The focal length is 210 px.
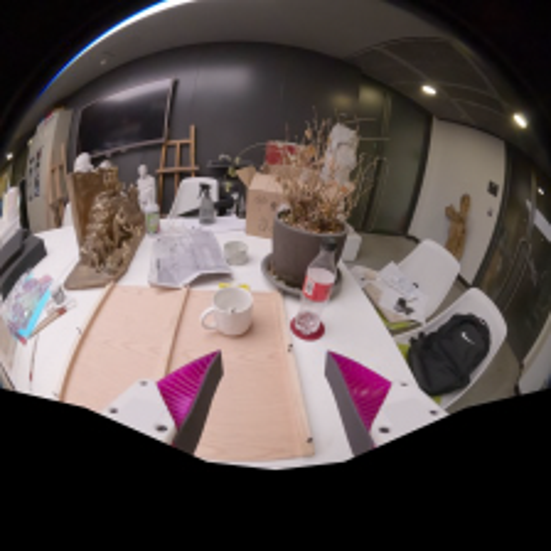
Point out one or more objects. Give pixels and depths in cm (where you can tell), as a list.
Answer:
- red cap (308, 333): 51.1 cm
- white cup (229, 311)

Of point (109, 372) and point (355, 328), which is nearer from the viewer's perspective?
point (109, 372)

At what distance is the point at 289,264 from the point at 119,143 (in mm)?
2672

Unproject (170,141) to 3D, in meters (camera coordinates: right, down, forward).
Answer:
(-1.211, -1.520, 1.877)

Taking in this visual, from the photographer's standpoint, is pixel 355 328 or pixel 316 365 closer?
pixel 316 365

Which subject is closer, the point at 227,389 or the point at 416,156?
the point at 227,389

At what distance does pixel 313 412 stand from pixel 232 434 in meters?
0.159

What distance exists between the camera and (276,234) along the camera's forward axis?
601 millimetres

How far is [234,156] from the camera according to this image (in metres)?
2.209

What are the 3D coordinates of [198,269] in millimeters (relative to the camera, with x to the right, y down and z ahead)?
(-256, -16, 667)

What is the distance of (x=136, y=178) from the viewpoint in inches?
79.78

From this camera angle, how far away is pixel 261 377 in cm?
40.2

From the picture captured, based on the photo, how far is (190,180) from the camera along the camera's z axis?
171.6cm

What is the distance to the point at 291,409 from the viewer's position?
342mm

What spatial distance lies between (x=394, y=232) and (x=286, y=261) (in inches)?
146.72

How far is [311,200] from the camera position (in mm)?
566

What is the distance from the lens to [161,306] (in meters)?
0.522

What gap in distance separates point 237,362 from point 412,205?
13.512 ft
